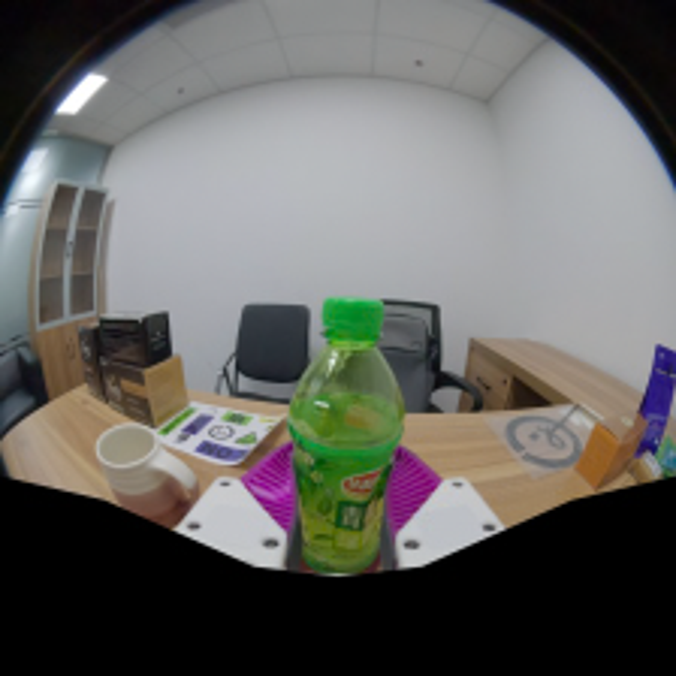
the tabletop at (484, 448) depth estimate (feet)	1.0
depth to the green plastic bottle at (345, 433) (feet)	0.3
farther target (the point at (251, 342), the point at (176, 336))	point at (176, 336)
